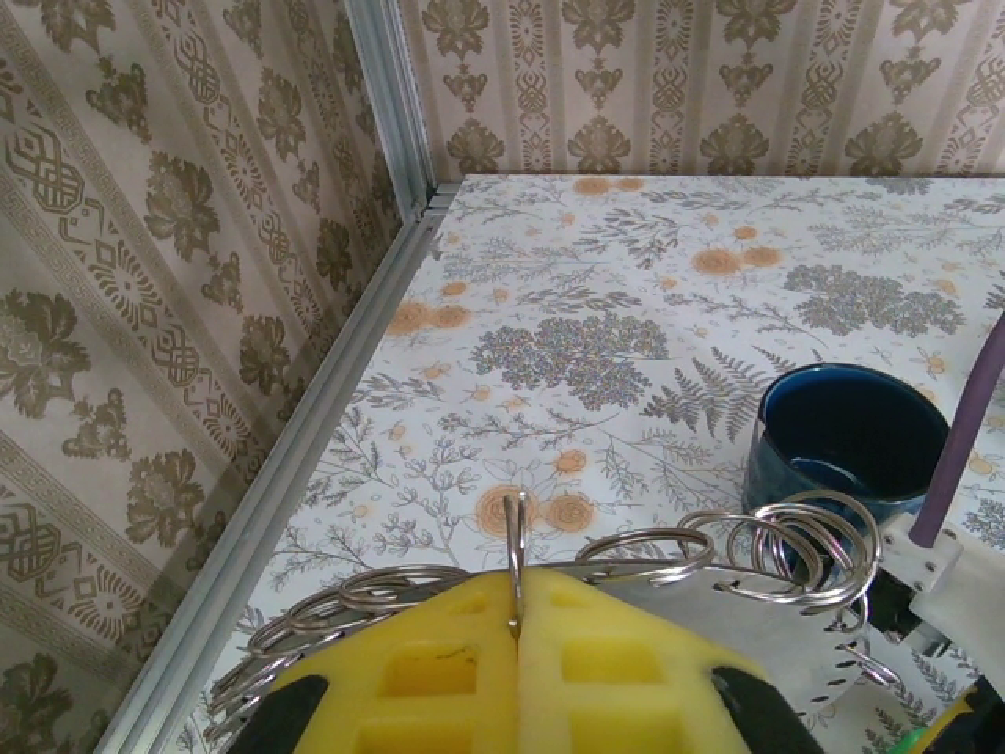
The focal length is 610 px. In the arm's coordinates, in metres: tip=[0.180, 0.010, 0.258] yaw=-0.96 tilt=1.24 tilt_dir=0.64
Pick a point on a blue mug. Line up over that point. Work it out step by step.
Blue mug: pixel (848, 440)
Spot straight below the gripper: below the image
Gap right in the image ≈ 0.180 m
Gap up in the image ≈ 0.186 m
Image right, in the arm's axes = (cos(yaw), sin(yaw)) = (cos(-0.96), sin(-0.96)) = (0.574, -0.819)
Image up, in the arm's axes = (-sin(yaw), cos(yaw)) = (0.819, 0.574)
Move = gap right × image right + gap up × image up = 0.180 × (0.574, -0.819) + 0.186 × (0.819, 0.574) = (0.256, -0.041) m
Target = tip + move = (0.180, 0.010) + (0.256, -0.041) = (0.436, -0.031) m
Distance to move = √(0.256² + (-0.041)²) = 0.259 m
Lined up before the move (within 0.02 m)? 0.259 ≥ 0.02, so no
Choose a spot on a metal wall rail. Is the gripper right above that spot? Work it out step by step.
Metal wall rail: pixel (314, 424)
Spot straight below the gripper: below the image
Gap right in the image ≈ -0.177 m
Gap up in the image ≈ 0.272 m
Image right, in the arm's axes = (cos(yaw), sin(yaw)) = (cos(-0.96), sin(-0.96)) = (0.574, -0.819)
Image up, in the arm's axes = (-sin(yaw), cos(yaw)) = (0.819, 0.574)
Move = gap right × image right + gap up × image up = -0.177 × (0.574, -0.819) + 0.272 × (0.819, 0.574) = (0.121, 0.301) m
Target = tip + move = (0.180, 0.010) + (0.121, 0.301) = (0.301, 0.311) m
Distance to move = √(0.121² + 0.301²) = 0.324 m
Lined up (within 0.02 m)? 0.324 ≥ 0.02, so no
